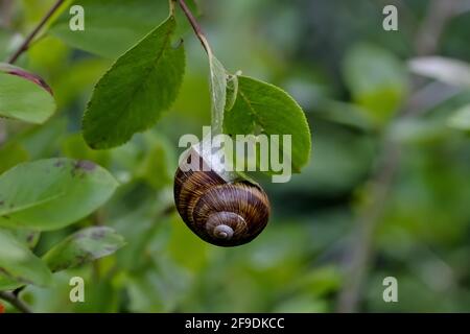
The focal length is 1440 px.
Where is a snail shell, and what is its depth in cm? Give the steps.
Position in the image: (220, 206)
Endpoints: (174, 184), (263, 228)
Apparent size = √((263 - 174)² + (228 - 184)²) = 99 px
Actual size ≈ 3.4 cm
Depth = focal length × actual size / apparent size = 1440 × 3.4 / 99 = 49.5 cm
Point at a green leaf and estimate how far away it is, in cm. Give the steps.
Position in the image: (135, 90)
Endpoints: (91, 146), (174, 21)
Apparent size = √((174 - 91)² + (146 - 21)²) = 150 px
Actual size ≈ 5.4 cm
Depth = focal length × actual size / apparent size = 1440 × 5.4 / 150 = 51.8 cm
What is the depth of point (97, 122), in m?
0.519
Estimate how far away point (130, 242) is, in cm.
61.3
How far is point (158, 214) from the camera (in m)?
0.635
